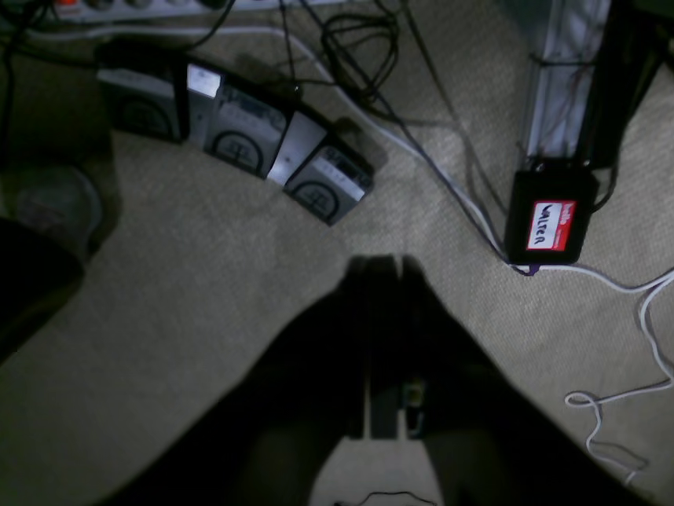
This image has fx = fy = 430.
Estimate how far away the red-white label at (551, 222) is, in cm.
60.7
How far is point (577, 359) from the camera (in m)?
0.882
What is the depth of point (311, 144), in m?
0.606
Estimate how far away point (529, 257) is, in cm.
61.7
